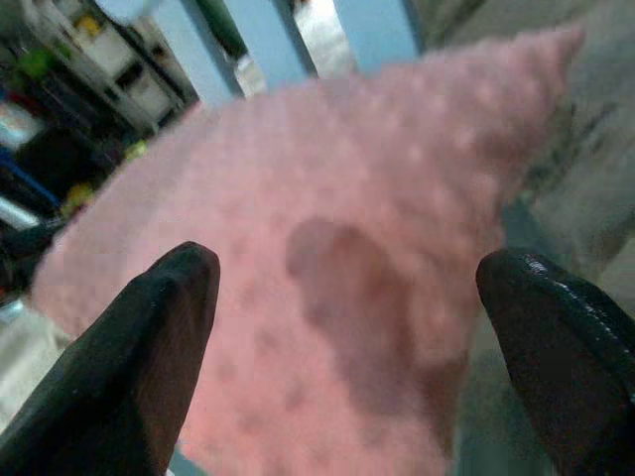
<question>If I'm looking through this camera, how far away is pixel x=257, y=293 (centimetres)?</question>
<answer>Estimated at 14.9 cm.</answer>
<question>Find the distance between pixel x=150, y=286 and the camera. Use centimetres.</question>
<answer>I'd estimate 7.6 cm.</answer>
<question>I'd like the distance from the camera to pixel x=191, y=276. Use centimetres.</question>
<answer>Pixel x=191, y=276 sits about 8.5 cm away.</answer>
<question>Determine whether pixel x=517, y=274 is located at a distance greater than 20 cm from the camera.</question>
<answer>No</answer>
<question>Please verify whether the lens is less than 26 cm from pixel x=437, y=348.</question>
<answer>Yes</answer>
